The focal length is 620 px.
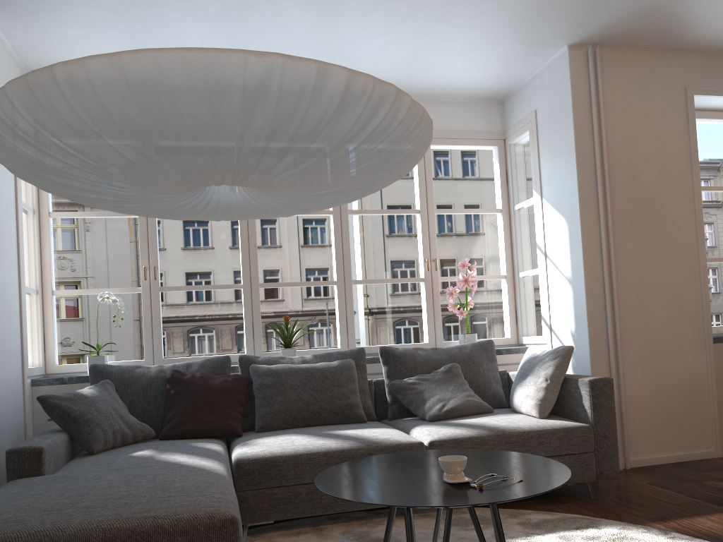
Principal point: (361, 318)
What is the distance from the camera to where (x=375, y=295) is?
55293 mm

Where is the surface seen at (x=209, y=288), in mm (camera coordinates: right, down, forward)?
(-1081, -206, 4436)

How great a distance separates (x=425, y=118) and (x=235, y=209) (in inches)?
32.4

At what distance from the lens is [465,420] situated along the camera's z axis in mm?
3543

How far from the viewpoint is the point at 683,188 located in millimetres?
4269

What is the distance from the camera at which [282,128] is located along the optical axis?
1656 millimetres

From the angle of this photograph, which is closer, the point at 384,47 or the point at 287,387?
the point at 287,387

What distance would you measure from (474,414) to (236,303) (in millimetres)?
56618

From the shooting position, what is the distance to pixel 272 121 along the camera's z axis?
5.32ft

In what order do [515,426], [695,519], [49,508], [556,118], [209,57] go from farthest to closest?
[556,118], [515,426], [695,519], [49,508], [209,57]

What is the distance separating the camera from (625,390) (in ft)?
13.4

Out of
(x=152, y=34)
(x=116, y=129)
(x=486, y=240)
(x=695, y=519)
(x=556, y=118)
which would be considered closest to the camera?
(x=116, y=129)

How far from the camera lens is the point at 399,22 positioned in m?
3.68

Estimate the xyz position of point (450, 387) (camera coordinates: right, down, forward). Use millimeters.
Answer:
(549, 428, 3866)

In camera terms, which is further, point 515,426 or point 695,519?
point 515,426

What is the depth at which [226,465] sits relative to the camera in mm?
2816

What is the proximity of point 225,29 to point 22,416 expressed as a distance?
2.55m

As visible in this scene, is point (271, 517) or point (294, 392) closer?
point (271, 517)

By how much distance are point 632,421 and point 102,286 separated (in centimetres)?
5981

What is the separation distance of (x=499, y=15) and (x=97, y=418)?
320 cm

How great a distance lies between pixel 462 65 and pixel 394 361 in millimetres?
2105

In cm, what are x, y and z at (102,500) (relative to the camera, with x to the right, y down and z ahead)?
(-88, 62, 212)

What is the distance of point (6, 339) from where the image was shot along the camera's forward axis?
3421 mm
